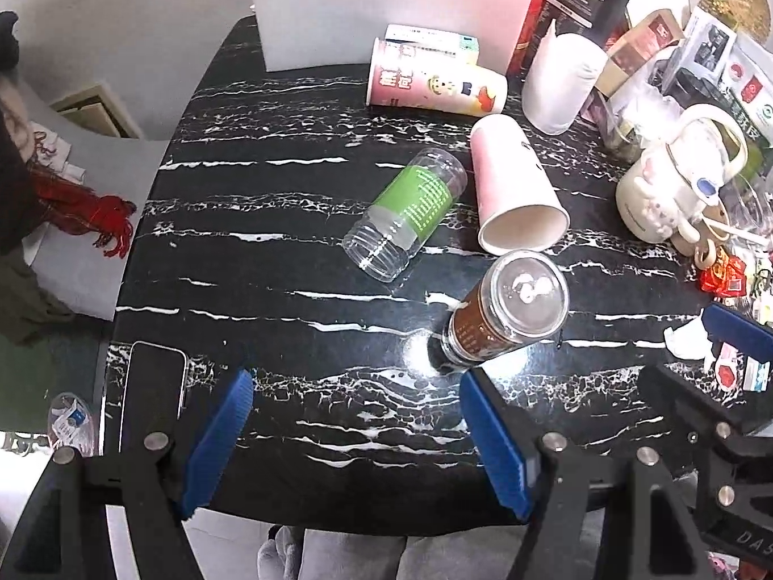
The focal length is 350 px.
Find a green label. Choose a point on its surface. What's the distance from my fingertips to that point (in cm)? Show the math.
Where the fingertips would meet: at (356, 365), depth ≈ 13.1 cm
Green label: at (418, 195), depth ≈ 29.3 cm
Forward = object depth - fingertip depth = 29.3 - 13.1 = 16.2 cm
Right of the fingertips ≈ 5.3 cm
Down from the fingertips ≈ -10.2 cm
Distance = sqrt(forward^2 + right^2 + down^2) = sqrt(16.2^2 + 5.3^2 + (-10.2)^2) = 19.9 cm
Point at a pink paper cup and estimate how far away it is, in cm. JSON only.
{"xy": [519, 197], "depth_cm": 26.4}
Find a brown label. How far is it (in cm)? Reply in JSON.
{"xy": [475, 336], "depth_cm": 23.2}
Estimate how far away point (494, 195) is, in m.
0.28
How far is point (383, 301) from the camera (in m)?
0.32
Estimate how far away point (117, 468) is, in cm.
6.4
